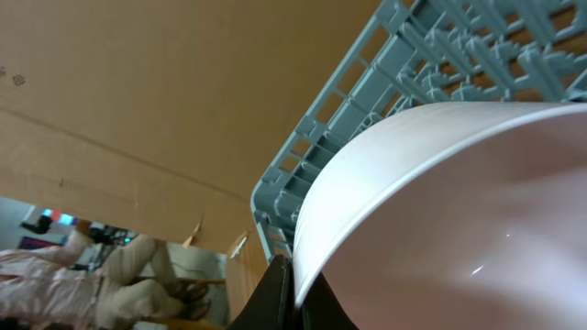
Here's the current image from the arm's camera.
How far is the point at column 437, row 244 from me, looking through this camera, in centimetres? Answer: 12.1
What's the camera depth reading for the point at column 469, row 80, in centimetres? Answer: 34.1
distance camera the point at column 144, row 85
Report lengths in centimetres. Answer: 44.0
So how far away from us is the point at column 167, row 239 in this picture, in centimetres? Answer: 58.2
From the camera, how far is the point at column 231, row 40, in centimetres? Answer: 44.8
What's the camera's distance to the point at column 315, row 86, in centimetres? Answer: 51.9
